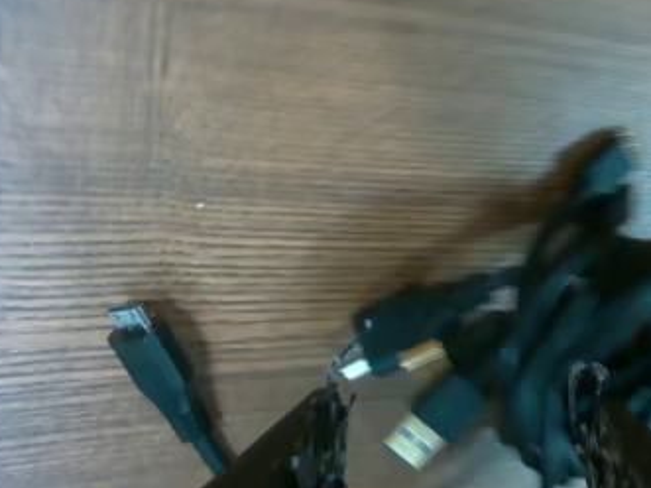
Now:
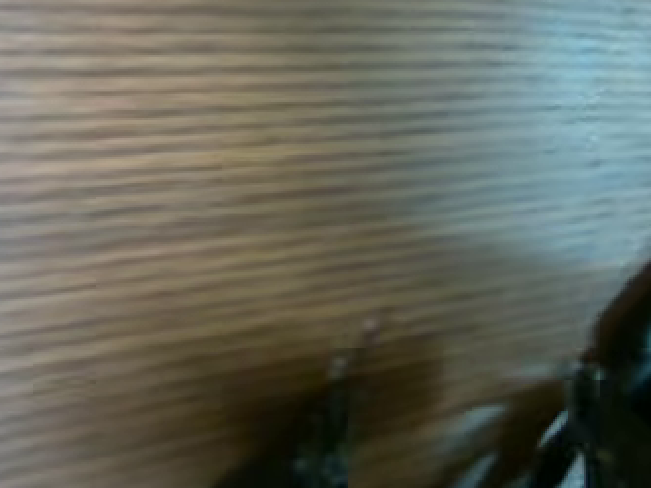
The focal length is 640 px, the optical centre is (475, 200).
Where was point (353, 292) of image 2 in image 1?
[478, 240]
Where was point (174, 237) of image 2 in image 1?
[417, 204]
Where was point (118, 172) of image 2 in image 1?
[404, 176]
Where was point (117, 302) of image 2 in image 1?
[393, 227]
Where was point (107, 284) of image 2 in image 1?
[392, 219]
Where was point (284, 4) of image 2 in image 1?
[468, 118]
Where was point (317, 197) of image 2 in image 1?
[470, 196]
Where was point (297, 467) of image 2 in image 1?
on the gripper
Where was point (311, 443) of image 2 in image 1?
on the gripper
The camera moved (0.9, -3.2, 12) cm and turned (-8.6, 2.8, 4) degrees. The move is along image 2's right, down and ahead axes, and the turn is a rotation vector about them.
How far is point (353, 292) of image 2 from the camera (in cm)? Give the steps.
Same point in image 1: (478, 240)
Lens distortion: small
With the camera's turn undone = (478, 240) rotated by (8.6, -2.8, -4) degrees = (446, 145)
Shift in y = 145 - 292 = -147 px
Pixels from centre = 145 - 200 = -55 px
Depth = (focal length * move down - pixels from centre * move ahead) / shift = (640 * (-3.2) - (-55) * 12) / (-147) = (-2048 - (-660)) / (-147) = -1388 / (-147) = 9.4 cm
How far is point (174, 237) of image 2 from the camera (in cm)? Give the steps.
Same point in image 1: (417, 204)
Lens distortion: small
With the camera's turn undone = (417, 204) rotated by (8.6, -2.8, -4) degrees = (382, 112)
Shift in x = 382 - 174 = 208 px
Pixels from centre = 382 - 475 = -93 px
Depth = (focal length * move right - pixels from centre * move ahead) / shift = (640 * 0.9 - (-93) * 12) / 208 = (576 - (-1116)) / 208 = 1692 / 208 = 8.1 cm
